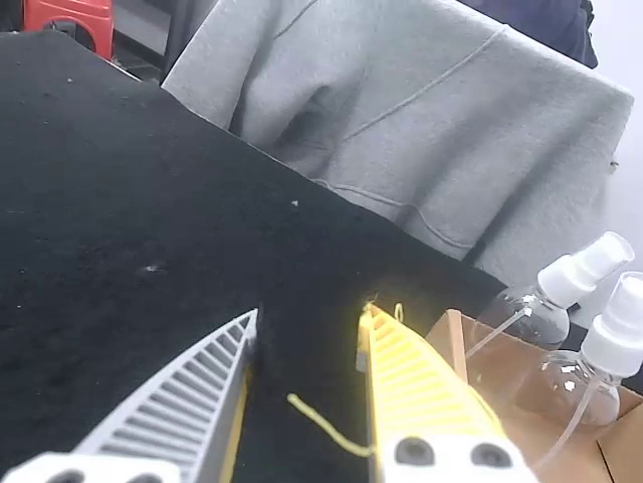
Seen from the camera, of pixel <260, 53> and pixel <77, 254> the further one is pixel <260, 53>.
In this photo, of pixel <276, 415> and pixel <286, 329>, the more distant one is pixel <286, 329>.
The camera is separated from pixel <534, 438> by 31.3 cm.
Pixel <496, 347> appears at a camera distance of 28.0 cm.
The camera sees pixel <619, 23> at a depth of 122.4 cm.
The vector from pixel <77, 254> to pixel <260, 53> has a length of 30.8 cm.
